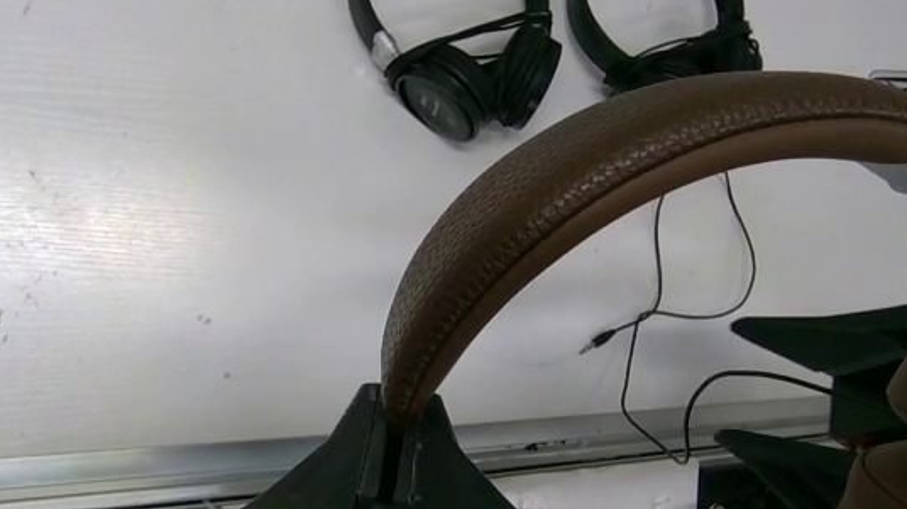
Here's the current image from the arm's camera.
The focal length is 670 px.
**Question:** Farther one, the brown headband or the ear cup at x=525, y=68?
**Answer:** ear cup

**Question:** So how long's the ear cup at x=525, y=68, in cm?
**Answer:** 7.0

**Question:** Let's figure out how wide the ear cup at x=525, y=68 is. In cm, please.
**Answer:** 3.7

